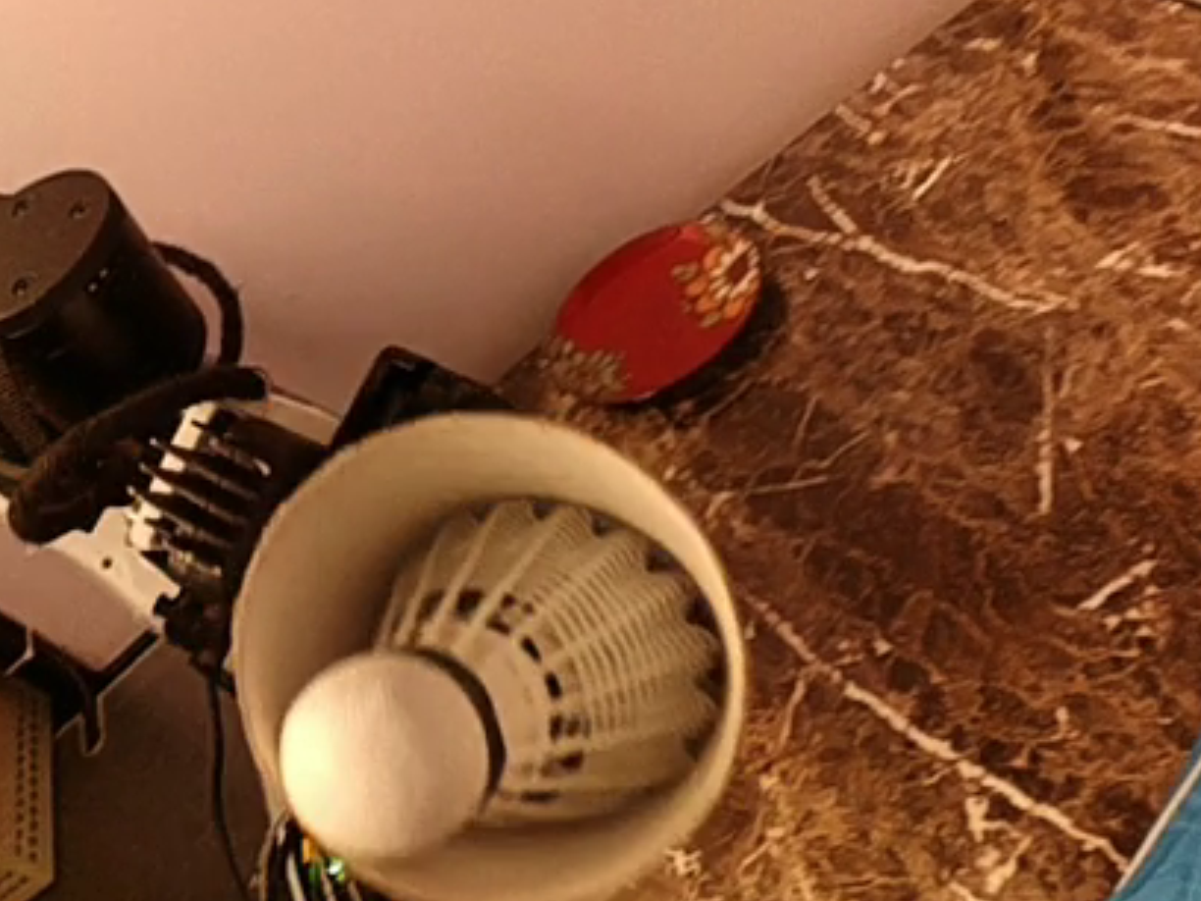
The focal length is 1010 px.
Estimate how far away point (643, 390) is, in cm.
61.8
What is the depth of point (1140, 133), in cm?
52.7
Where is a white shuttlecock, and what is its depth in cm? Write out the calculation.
Position in the image: (537, 681)
Endpoints: (458, 516), (525, 821)
Size in the image = sqrt((525 - 458)^2 + (821 - 516)^2) = 312 px
Physical size: about 4.6 cm
Depth = focal length * physical size / size in the image = 1010 * 4.6 / 312 = 14.9 cm
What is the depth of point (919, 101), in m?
0.656
